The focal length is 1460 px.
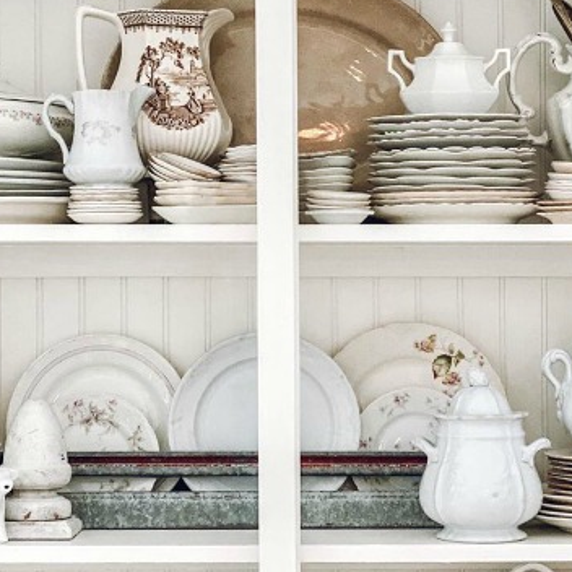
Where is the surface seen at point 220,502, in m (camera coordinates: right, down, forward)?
(-0.09, 0.29, 1.98)

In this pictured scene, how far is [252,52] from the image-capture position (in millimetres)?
2111

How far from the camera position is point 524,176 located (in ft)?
6.40

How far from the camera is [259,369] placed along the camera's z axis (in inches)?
71.5

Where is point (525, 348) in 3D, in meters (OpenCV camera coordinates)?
(0.35, 0.09, 2.14)

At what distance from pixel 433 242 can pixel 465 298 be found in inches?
10.0

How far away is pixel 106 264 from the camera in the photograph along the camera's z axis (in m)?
2.12

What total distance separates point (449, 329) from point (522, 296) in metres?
0.12

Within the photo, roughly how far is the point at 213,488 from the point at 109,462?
15cm

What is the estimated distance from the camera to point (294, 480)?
1.83 m

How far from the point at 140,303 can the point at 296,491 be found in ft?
1.47

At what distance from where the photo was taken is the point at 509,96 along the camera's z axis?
2.15 metres

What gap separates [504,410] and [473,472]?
0.10 metres

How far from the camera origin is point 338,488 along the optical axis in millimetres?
1995

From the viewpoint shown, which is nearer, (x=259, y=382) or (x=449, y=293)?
(x=259, y=382)

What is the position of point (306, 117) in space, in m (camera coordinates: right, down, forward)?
(0.03, -0.24, 2.09)

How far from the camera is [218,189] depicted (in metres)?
1.93

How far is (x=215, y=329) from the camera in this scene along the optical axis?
2.13 metres

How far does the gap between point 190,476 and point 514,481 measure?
0.44 meters
